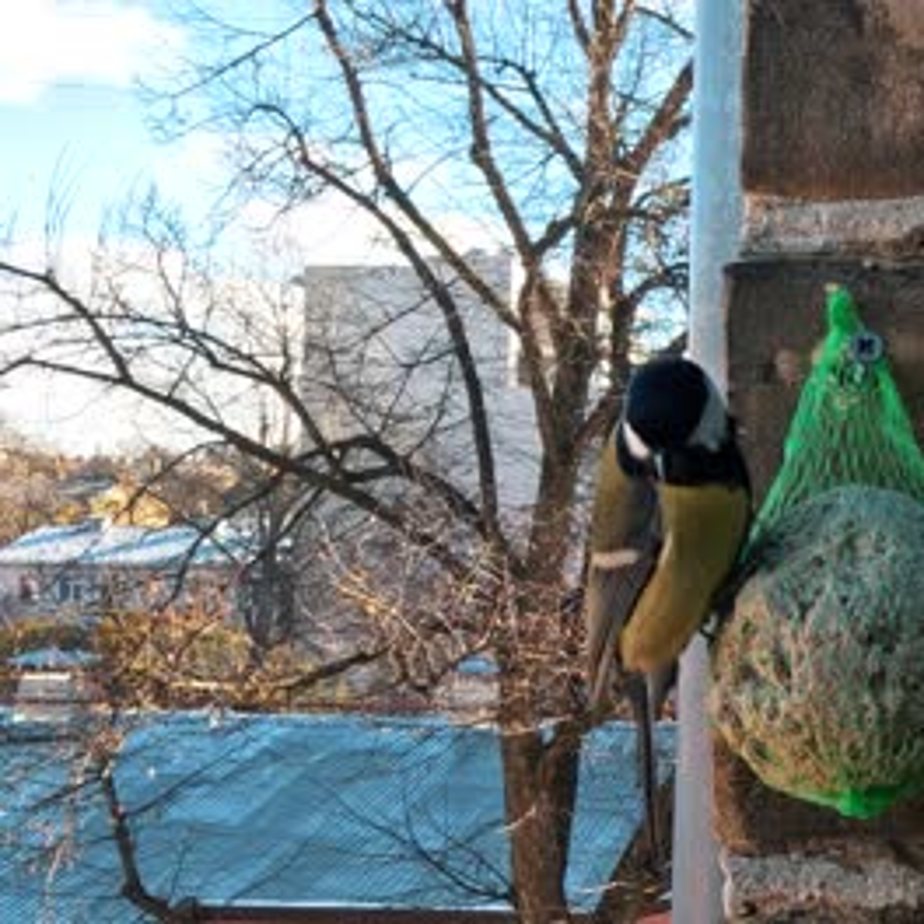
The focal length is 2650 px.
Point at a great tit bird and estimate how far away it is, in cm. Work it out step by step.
Position in the image: (659, 540)
Opposite edges: (656, 862), (684, 362)
Apparent size = sqrt((684 - 656)^2 + (862 - 362)^2) = 501 px
Physical size ≈ 13.6 cm
Depth = focal length * physical size / apparent size = 2650 * 13.6 / 501 = 71.9 cm
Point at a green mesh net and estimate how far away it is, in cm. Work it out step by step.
Position in the image: (859, 603)
Opposite edges: (838, 288), (859, 813)
Apparent size = sqrt((859 - 838)^2 + (813 - 288)^2) = 525 px
Physical size ≈ 12.9 cm
Depth = focal length * physical size / apparent size = 2650 * 12.9 / 525 = 65.1 cm
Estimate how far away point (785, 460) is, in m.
0.724
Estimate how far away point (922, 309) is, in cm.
71.0
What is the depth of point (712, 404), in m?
0.708
